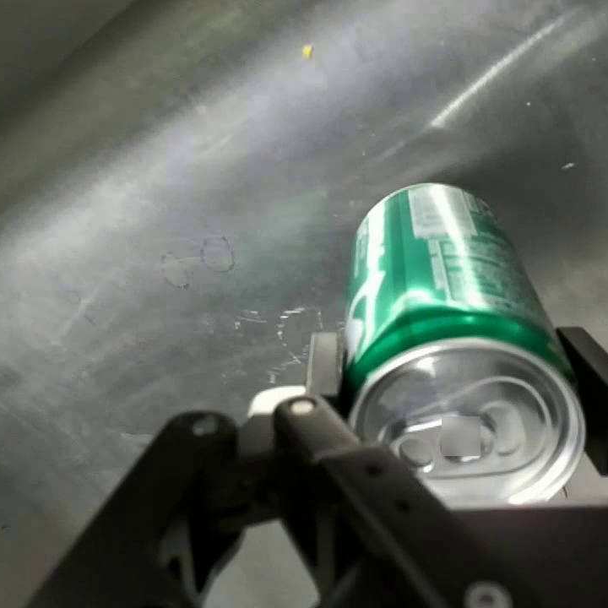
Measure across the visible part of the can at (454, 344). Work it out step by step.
True span ~ 4.8 cm
Edges: (345, 359), (554, 332)
Span in pixels = sqrt((554 - 345)**2 + (359 - 332)**2) = 211 px
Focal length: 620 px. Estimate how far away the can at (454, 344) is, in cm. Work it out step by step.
Depth = focal length * true span / span in pixels = 620 * 4.8 / 211 = 14.1 cm
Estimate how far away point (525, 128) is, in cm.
22.9
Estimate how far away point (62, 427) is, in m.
0.328
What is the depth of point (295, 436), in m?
0.110
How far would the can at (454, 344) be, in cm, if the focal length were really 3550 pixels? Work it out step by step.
Depth = focal length * true span / span in pixels = 3550 * 4.8 / 211 = 80.8 cm
